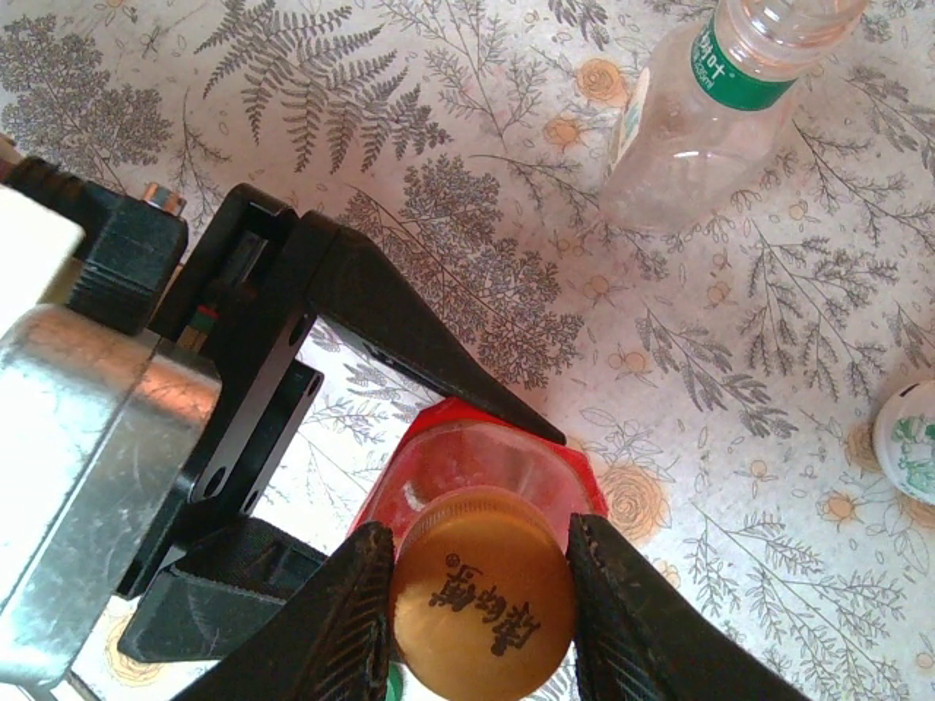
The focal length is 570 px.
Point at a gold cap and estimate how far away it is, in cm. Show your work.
Location: (482, 595)
Opposite edges: (392, 593), (573, 593)
Span in pixels = 573 - 392 = 181 px
Physical span ≈ 2.8 cm
Depth = focal length * physical span / span in pixels = 570 * 2.8 / 181 = 8.8 cm
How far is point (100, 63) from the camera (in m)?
0.328
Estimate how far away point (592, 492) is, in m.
0.139
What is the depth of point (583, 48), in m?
0.334
